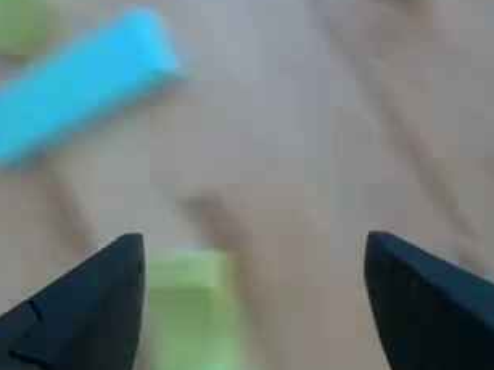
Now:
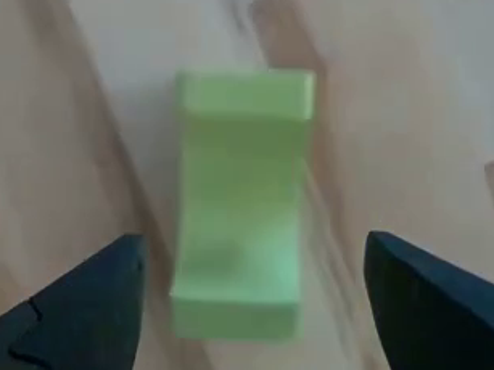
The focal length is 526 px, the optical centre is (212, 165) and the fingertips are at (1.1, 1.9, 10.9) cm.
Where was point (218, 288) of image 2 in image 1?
out of view
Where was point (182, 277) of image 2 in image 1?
out of view
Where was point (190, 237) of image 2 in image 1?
[162, 369]
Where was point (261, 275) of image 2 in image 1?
out of view
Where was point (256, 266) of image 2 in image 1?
out of view
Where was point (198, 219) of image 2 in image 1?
[168, 352]
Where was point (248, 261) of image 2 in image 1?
out of view
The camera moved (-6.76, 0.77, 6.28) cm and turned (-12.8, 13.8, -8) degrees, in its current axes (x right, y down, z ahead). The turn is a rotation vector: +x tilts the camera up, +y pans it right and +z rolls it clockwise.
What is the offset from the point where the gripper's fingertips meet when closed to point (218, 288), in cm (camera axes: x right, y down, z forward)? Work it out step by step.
Match in image 1: out of view, so can't triangulate
Depth by eye ≈ 12.1 cm
Right of the camera = (x - centre x) · depth / focal length = (218 - 212) · 12.1 / 526 = 0.1 cm
Down from the camera = (y - centre y) · depth / focal length = (288 - 165) · 12.1 / 526 = 2.8 cm
From the fingertips = (right, down, depth) - fingertips = (0.1, 2.8, 12.1) - (1.1, 1.9, 10.9) = (-1.0, 0.9, 1.2) cm
Between the fingers? maybe
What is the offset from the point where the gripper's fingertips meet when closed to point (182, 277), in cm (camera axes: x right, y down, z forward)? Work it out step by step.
Match in image 1: out of view, so can't triangulate
Depth by eye ≈ 12.5 cm
Right of the camera = (x - centre x) · depth / focal length = (182 - 212) · 12.5 / 526 = -0.7 cm
Down from the camera = (y - centre y) · depth / focal length = (277 - 165) · 12.5 / 526 = 2.7 cm
From the fingertips = (right, down, depth) - fingertips = (-0.7, 2.7, 12.5) - (1.1, 1.9, 10.9) = (-1.8, 0.8, 1.6) cm
Between the fingers? maybe
